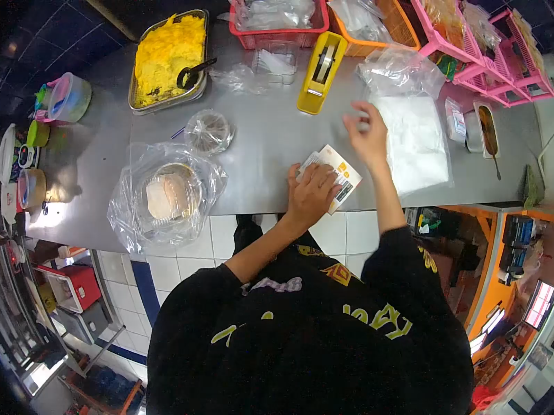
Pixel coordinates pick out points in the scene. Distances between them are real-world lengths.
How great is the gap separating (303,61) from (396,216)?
0.437m

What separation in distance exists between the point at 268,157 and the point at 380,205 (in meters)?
0.265

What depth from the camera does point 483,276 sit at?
1.812ft

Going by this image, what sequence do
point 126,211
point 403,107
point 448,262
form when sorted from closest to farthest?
point 126,211
point 403,107
point 448,262

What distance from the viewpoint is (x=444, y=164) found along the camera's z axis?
1.468ft

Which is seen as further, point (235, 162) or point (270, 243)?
point (235, 162)

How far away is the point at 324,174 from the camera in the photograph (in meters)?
0.399

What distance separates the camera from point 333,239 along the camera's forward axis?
4.356ft

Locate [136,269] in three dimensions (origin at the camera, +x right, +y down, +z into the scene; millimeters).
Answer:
(-1158, 505, 1413)

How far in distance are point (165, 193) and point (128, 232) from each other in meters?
0.102

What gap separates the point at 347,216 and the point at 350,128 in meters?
1.084

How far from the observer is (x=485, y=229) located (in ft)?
1.919

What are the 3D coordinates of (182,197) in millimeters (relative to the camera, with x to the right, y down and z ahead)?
(-180, -20, 378)

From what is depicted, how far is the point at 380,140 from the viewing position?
31.4 centimetres

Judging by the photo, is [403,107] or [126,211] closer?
[126,211]

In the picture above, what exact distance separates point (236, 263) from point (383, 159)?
1.021ft

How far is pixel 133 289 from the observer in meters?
1.445

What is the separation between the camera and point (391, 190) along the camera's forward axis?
0.320 meters

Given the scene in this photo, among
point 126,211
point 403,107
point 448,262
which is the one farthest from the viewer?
point 448,262

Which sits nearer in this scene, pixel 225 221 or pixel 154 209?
pixel 154 209

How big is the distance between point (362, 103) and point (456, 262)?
3.966ft

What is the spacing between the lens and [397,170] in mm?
453

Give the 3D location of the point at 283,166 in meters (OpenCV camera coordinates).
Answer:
(0.015, -0.092, 0.481)
